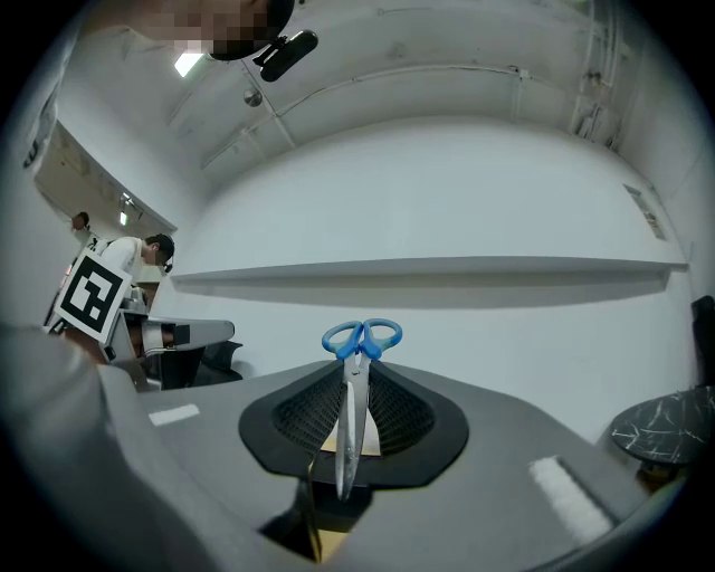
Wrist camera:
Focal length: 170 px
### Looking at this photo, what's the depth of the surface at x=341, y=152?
The surface at x=341, y=152 sits about 1.172 m away.

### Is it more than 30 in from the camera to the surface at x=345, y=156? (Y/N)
Y

